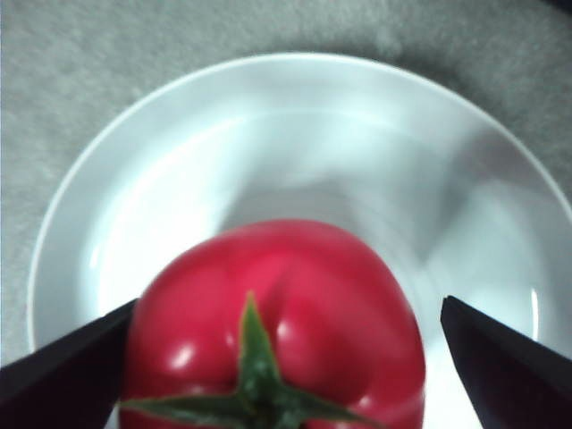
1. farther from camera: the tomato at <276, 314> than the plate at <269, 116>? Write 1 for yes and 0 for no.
0
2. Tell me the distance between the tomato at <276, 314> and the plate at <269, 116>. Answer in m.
Roughly 0.075 m
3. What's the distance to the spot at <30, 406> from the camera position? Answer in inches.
Roughly 3.0 in
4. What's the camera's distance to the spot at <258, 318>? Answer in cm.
Roughly 7.4 cm
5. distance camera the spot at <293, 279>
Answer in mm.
Roughly 81 mm
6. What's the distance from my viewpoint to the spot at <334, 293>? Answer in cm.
Roughly 8.1 cm
